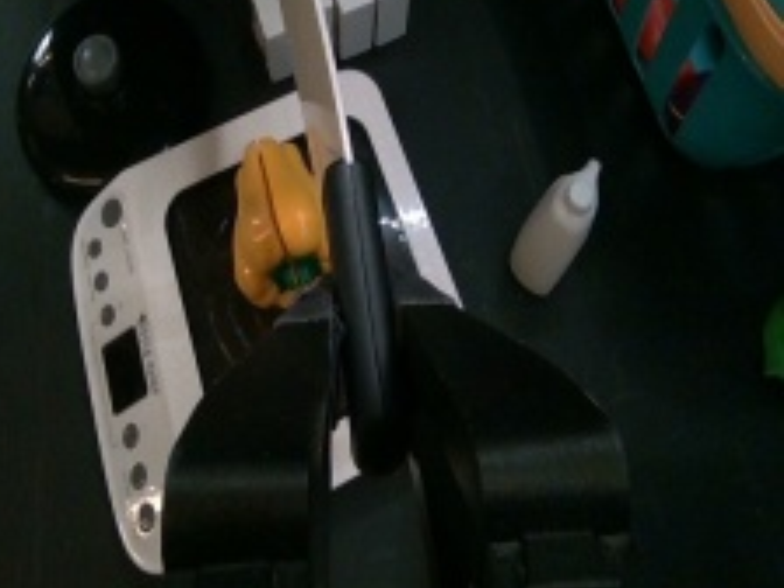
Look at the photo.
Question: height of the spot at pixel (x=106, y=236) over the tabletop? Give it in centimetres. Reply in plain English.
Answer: It's 2.8 cm up.

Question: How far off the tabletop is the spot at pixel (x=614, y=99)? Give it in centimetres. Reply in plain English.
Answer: Its height is 0.0 cm.

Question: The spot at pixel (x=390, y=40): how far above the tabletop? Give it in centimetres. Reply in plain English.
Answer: It's 0.0 cm up.

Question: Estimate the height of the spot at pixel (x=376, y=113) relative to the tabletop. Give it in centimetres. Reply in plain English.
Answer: It's 2.7 cm up.

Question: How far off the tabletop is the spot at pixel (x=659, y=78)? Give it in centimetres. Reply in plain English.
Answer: Its height is 3.3 cm.

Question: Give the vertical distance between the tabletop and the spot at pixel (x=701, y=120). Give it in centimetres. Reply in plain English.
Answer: Its height is 4.3 cm.

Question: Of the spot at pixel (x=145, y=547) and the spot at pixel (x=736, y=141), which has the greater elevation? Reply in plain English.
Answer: It's the spot at pixel (x=736, y=141).

